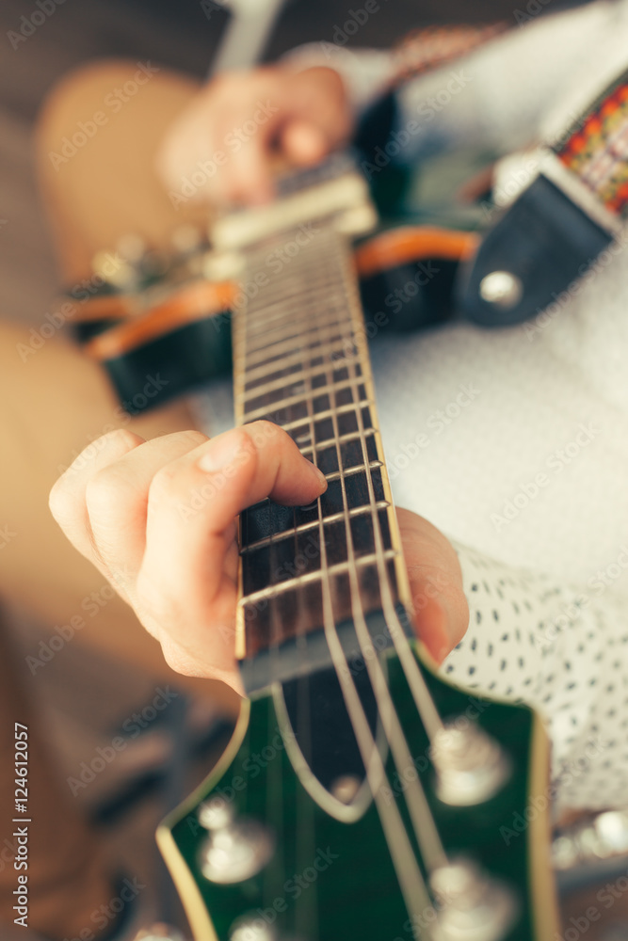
depth of the guitar neck at 331,434
Answer: The range from the camera to the guitar neck at 331,434 is 0.265 m.
Tell me how far into the scene pixel 571,640 sits, measured from the camera.
Answer: From the viewpoint of this photo, pixel 571,640 is 0.296 m away.
please estimate depth for the black leather strap end at 528,258
Answer: The black leather strap end at 528,258 has a depth from the camera of 0.385 m.
